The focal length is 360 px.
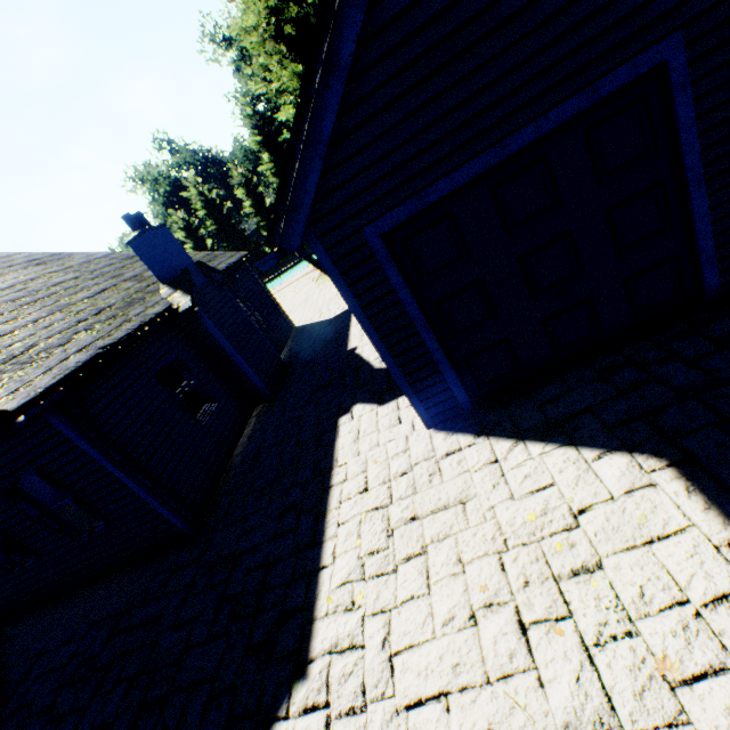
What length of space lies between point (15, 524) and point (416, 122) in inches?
367

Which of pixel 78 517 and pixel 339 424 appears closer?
pixel 339 424

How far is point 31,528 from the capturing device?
677 centimetres

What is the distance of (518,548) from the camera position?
3.50 metres

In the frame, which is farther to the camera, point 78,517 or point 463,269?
point 78,517

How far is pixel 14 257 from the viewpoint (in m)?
10.1

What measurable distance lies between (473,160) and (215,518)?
7090 millimetres

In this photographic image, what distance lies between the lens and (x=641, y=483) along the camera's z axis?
337 cm

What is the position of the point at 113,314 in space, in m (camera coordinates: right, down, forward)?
(-5.45, -1.10, 7.91)

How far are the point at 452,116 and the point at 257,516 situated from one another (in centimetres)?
628

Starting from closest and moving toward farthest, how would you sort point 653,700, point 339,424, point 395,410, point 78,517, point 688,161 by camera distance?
point 653,700 → point 688,161 → point 395,410 → point 339,424 → point 78,517

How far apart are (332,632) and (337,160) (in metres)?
5.01

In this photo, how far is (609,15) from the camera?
133 inches

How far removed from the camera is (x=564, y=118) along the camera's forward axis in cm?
374

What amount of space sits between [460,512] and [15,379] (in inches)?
262

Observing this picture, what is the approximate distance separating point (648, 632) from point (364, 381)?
6.04 metres

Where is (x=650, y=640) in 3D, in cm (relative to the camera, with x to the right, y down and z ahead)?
(198, 191, 254)

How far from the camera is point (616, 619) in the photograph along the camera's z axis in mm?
2715

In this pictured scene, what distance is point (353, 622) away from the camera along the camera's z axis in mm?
3791

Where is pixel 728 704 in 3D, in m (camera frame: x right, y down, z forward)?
(2.14, 2.00, 2.15)

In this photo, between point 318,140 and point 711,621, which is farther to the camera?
point 318,140

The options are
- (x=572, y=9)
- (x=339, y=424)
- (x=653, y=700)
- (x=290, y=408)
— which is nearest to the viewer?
(x=653, y=700)

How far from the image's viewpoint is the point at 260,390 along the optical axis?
1012 cm
